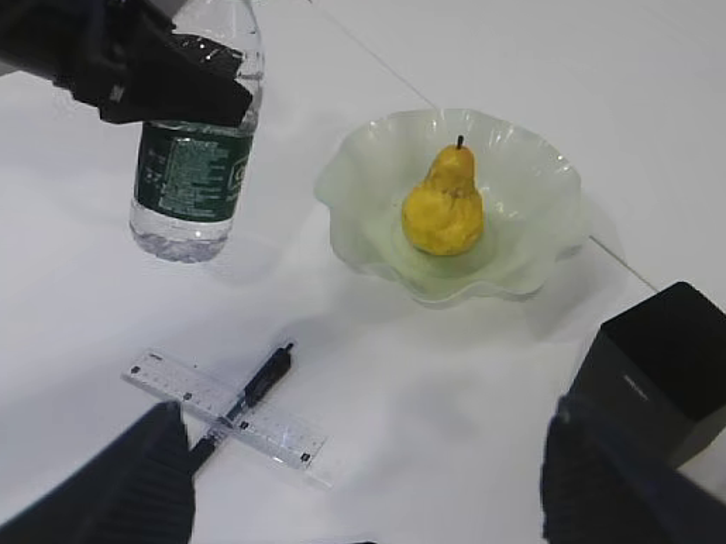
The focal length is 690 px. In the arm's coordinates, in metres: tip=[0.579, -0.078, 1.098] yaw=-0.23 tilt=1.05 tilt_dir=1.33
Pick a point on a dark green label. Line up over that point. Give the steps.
Dark green label: pixel (191, 172)
Where the gripper would land: below the picture
Gap right in the picture ≈ -0.085 m
Gap up in the picture ≈ 0.212 m
Picture right, in the arm's axes = (cos(yaw), sin(yaw)) = (cos(-0.23), sin(-0.23)) = (0.974, -0.228)
Picture up, in the arm's axes = (-sin(yaw), cos(yaw)) = (0.228, 0.974)
Move = gap right × picture right + gap up × picture up = -0.085 × (0.974, -0.228) + 0.212 × (0.228, 0.974) = (-0.034, 0.226) m
Goal = tip + move = (0.579, -0.078) + (-0.034, 0.226) = (0.545, 0.148) m
Length of the move = √((-0.034)² + 0.226²) = 0.229 m
Lined up before moving (within 0.02 m)? 0.229 ≥ 0.02, so no
